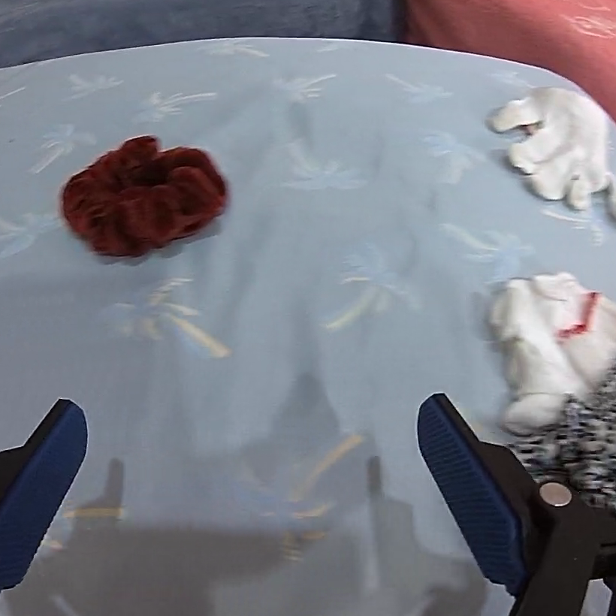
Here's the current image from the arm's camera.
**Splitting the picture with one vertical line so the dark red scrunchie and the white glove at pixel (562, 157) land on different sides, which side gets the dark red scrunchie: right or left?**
left

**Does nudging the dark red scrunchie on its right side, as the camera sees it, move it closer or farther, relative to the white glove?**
farther

